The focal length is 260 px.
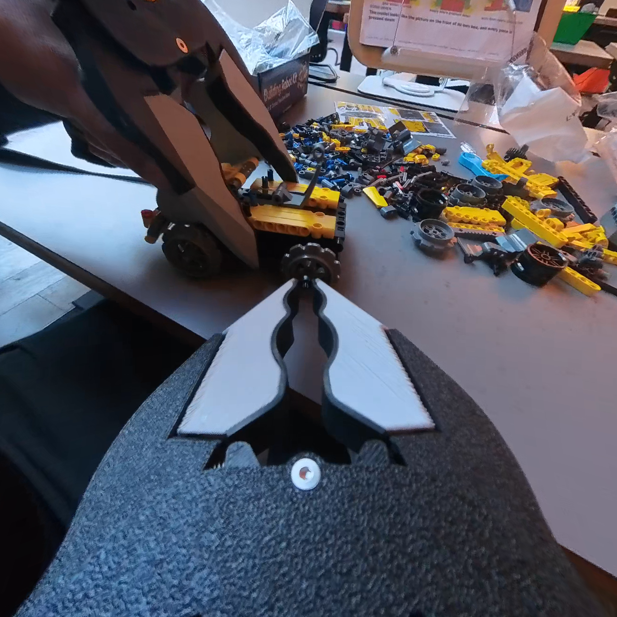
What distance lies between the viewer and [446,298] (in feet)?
0.645

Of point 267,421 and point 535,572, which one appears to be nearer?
point 535,572

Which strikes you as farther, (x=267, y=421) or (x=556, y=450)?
(x=556, y=450)

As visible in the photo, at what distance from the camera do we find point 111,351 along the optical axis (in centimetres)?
24.4

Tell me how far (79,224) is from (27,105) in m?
0.088

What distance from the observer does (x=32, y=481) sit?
0.573 feet

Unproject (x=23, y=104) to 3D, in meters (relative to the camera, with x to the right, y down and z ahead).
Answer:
(-0.155, -0.111, 0.141)

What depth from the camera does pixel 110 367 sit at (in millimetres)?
235

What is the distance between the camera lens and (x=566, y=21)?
120.1 centimetres

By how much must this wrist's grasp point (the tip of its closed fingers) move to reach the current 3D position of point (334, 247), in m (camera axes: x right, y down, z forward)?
(0.018, -0.029, 0.030)

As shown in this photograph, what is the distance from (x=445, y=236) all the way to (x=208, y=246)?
0.196 m

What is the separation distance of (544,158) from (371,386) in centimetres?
50.9

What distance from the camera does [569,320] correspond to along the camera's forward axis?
193 mm

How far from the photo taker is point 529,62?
1.151 ft

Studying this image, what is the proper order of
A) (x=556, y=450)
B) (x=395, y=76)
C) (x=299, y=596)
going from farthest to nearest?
(x=395, y=76) > (x=556, y=450) > (x=299, y=596)

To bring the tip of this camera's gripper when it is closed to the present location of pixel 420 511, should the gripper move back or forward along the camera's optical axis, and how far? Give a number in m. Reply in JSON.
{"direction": "back", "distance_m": 0.106}

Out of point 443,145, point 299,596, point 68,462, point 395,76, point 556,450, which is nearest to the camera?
point 299,596

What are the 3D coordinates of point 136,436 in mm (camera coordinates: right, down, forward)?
(-41, 31, 62)

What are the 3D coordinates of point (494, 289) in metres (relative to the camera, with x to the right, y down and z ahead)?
(0.148, -0.015, 0.207)

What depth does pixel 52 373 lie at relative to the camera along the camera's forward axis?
0.224 meters

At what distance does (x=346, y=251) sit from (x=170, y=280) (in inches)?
5.47

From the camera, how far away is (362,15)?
41.4cm

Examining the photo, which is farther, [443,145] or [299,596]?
[443,145]

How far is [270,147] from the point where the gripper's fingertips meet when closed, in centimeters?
12.0

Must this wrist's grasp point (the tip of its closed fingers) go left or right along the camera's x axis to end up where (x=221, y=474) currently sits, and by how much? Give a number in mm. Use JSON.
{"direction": "left", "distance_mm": 17}

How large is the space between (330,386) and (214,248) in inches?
5.40

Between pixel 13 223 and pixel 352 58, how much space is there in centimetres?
229.7
